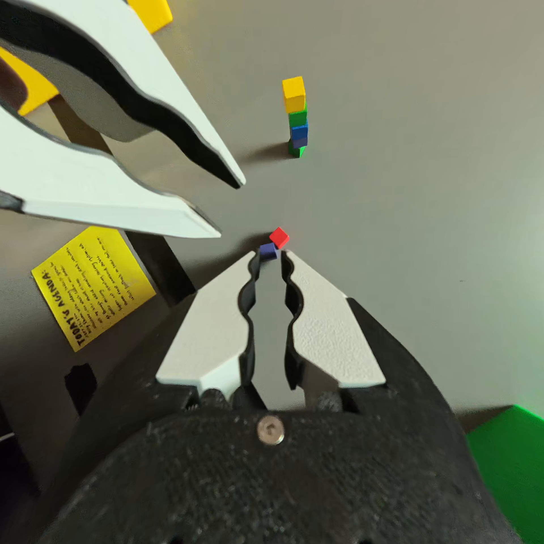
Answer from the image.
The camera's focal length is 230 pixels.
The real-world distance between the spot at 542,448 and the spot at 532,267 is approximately 9.9 cm.
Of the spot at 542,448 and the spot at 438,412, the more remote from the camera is the spot at 542,448.
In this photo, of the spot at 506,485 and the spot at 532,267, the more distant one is the spot at 532,267.
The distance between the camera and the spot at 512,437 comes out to 12.3 cm.
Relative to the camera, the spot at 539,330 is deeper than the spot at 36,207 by 7.7 cm.
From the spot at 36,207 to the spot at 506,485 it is 21.7 cm.
